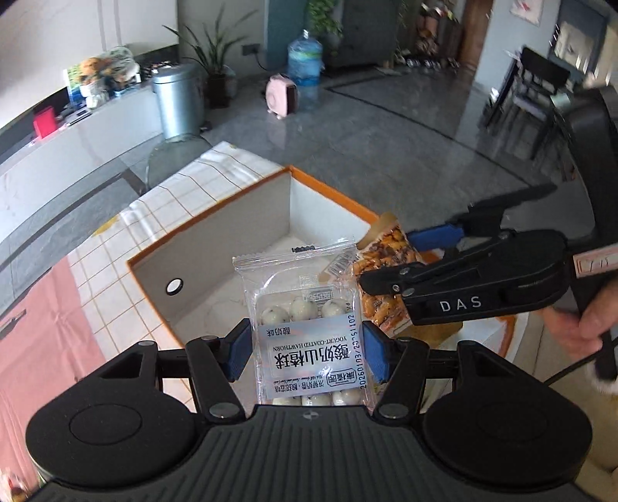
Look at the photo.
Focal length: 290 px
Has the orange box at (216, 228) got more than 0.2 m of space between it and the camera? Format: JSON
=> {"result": true}
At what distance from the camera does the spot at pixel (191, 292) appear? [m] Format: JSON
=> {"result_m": 0.303}
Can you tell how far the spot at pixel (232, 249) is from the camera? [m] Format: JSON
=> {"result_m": 0.320}
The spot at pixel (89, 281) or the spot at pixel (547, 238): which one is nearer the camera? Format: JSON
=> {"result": "spot at pixel (547, 238)"}
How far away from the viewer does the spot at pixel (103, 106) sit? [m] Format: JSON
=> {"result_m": 1.066}
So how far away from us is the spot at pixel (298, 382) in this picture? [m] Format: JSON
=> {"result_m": 0.129}
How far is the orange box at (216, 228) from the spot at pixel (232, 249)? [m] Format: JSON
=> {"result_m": 0.045}
